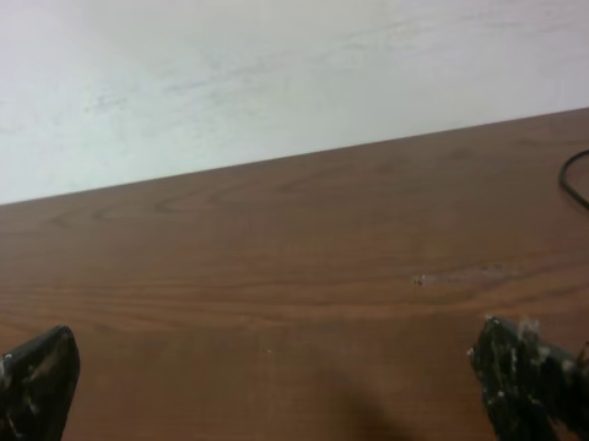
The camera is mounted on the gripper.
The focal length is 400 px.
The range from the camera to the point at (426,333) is 30 centimeters.
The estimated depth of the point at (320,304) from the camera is 35 centimeters.
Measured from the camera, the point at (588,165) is 44 centimeters away.
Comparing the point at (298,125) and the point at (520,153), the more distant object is the point at (298,125).
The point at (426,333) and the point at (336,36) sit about 41 centimeters from each other.
